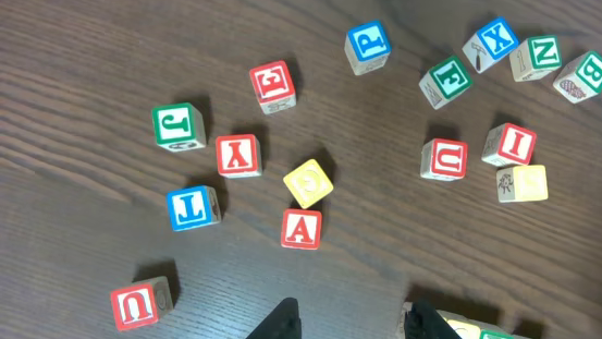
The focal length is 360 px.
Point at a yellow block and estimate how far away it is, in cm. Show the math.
Pixel: (308, 183)
Edge pixels: (298, 168), (319, 200)
Span in the image = √((319 - 298)² + (200 - 168)²) = 38 px
Actual span ≈ 3.0 cm
Distance = focal length · actual span / span in the image = 360 · 3.0 / 38 = 28.4 cm
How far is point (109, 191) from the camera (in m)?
0.296
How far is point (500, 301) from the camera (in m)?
0.326
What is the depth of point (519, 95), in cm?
34.0
